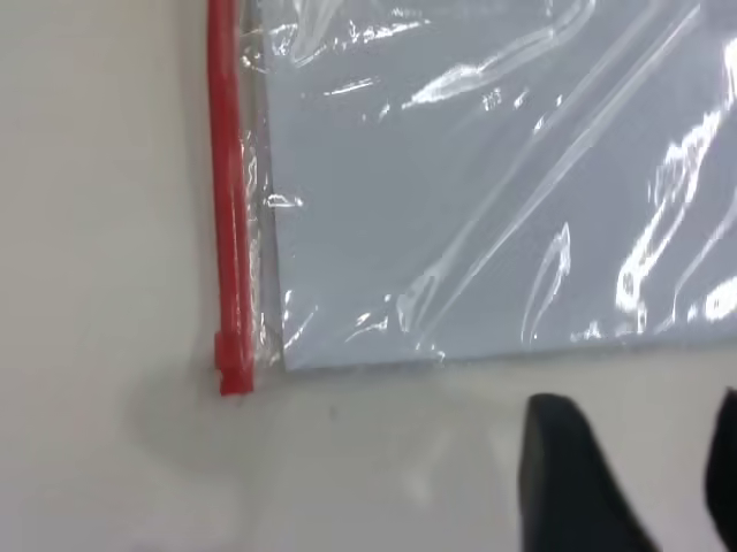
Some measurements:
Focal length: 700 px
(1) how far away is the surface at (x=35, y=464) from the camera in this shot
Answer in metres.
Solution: Approximately 0.193 m.
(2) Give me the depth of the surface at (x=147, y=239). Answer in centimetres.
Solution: 20.5 cm from the camera.
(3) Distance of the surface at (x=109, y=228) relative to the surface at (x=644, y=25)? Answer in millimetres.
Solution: Estimated: 179 mm.
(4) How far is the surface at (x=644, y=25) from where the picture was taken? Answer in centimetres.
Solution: About 23.2 cm.
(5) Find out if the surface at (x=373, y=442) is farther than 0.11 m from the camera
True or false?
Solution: True.
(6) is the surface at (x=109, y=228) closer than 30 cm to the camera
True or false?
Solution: True.
